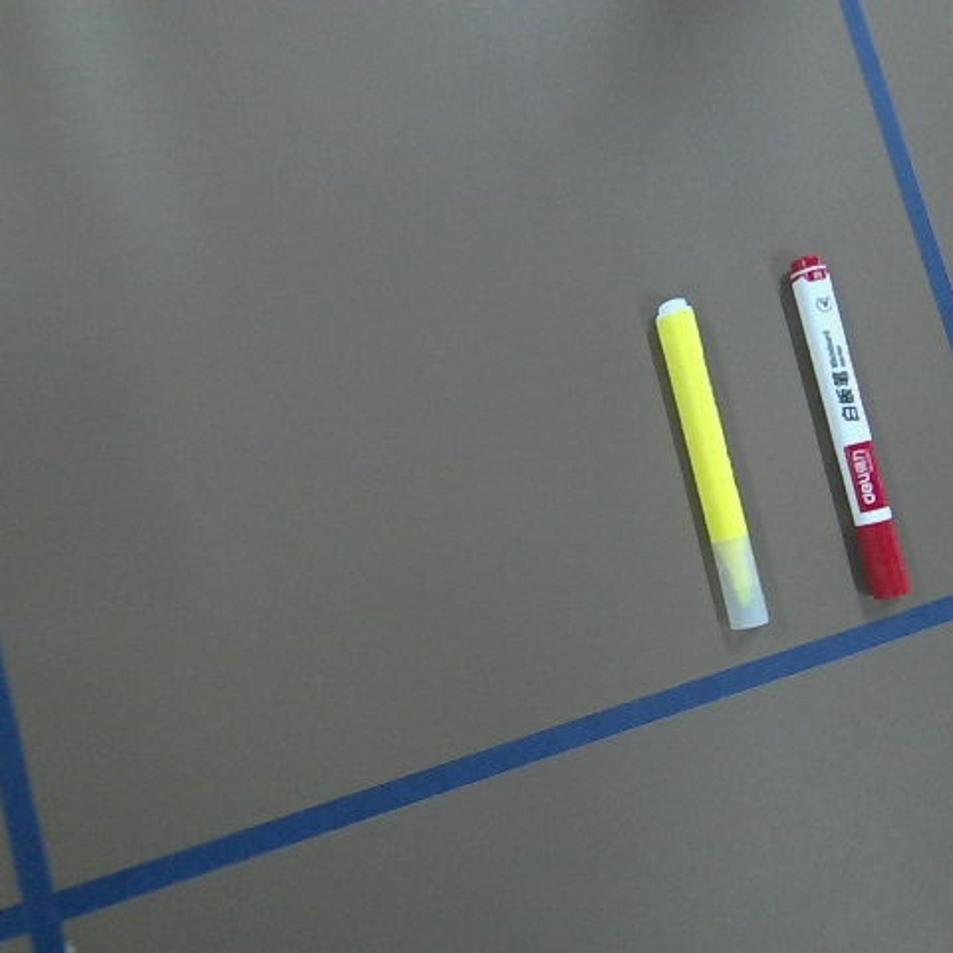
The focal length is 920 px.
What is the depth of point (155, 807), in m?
0.32
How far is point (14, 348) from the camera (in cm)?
33.2
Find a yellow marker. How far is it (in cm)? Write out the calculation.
Position in the image: (676, 322)
Edges: (671, 301), (750, 625)
Size in pixels = sqrt((750 - 671)^2 + (625 - 301)^2) = 333 px
Physical size ≈ 13.7 cm
Distance = focal length * physical size / size in pixels = 920 * 13.7 / 333 = 37.8 cm
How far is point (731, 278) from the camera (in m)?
0.40
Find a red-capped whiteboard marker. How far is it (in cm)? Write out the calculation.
Position in the image: (813, 286)
Edges: (805, 259), (892, 595)
Size in pixels = sqrt((892 - 805)^2 + (595 - 259)^2) = 347 px
Physical size ≈ 14.8 cm
Distance = focal length * physical size / size in pixels = 920 * 14.8 / 347 = 39.2 cm
